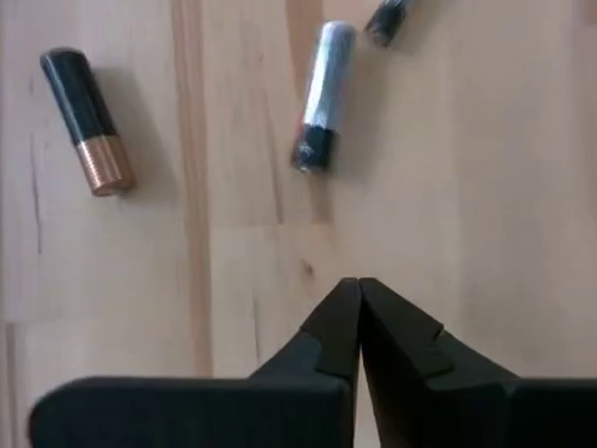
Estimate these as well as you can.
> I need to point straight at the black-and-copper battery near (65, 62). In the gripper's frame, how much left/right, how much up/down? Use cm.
It's 9.3 cm left and 6.1 cm up.
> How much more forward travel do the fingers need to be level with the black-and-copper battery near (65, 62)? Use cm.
The black-and-copper battery near (65, 62) is 4.0 cm ahead.
